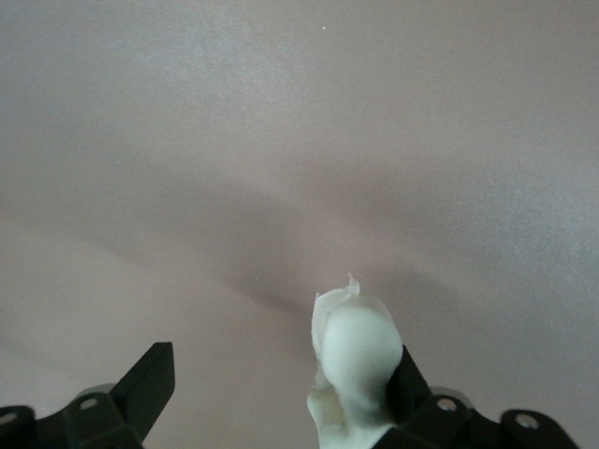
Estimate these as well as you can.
How far am I from the pale bun @ [356, 354], measured at the fingertips?
A) 1in
B) 2in
C) 4in

B) 2in

